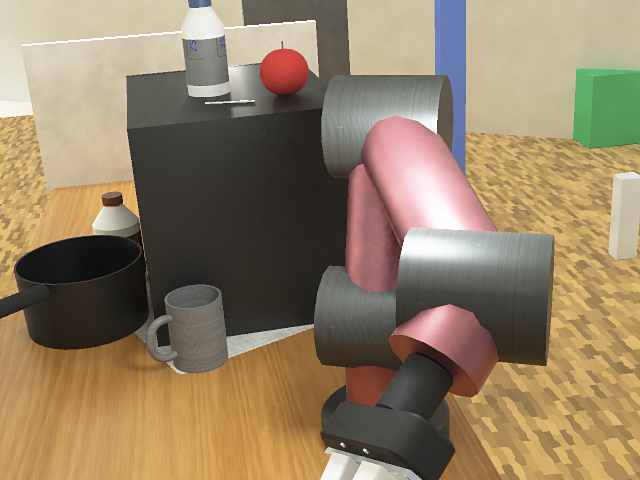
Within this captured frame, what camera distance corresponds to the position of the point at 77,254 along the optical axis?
1.28 metres

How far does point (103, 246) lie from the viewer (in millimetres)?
1278

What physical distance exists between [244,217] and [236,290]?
100 mm

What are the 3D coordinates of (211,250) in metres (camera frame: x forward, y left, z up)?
(1.117, 0.137, -0.013)

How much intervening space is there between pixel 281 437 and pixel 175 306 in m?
0.25

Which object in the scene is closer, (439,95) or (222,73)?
(439,95)

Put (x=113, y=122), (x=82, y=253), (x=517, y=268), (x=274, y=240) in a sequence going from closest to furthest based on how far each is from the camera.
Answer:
(x=517, y=268)
(x=274, y=240)
(x=82, y=253)
(x=113, y=122)

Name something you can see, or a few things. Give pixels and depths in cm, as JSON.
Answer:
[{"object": "mug", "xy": [192, 329], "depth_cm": 105.8}, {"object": "pot", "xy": [82, 302], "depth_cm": 113.2}]

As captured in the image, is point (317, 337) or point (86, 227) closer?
point (317, 337)

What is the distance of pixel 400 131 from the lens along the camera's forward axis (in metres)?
0.80

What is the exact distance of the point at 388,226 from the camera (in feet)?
2.75

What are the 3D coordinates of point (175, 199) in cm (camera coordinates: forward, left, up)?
(108.3, 17.7, 5.0)

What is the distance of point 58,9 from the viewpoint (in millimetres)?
5446

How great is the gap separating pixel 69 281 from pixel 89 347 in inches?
6.43

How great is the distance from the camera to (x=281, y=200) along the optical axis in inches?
43.77

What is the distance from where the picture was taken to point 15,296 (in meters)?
1.07

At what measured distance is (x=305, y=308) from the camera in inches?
46.18

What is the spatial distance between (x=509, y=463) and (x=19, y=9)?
15.489 ft
